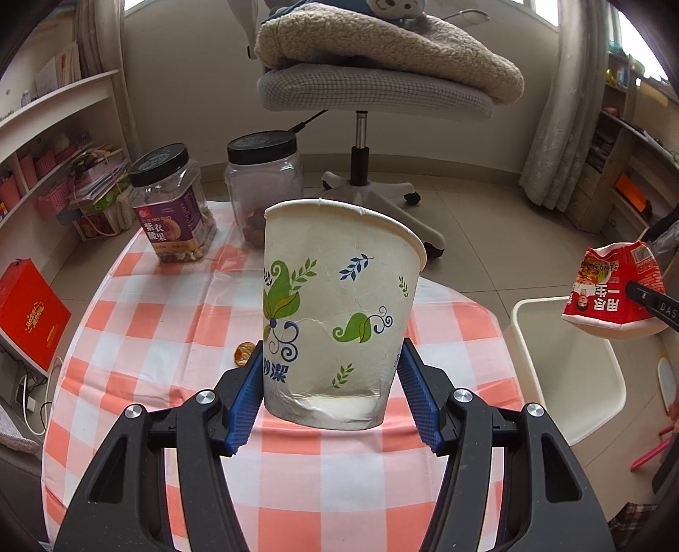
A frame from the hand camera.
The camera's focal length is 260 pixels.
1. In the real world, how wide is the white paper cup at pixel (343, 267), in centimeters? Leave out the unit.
5.5
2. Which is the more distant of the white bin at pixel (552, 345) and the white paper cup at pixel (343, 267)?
white bin
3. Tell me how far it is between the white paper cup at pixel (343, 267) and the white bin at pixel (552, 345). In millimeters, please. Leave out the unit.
525
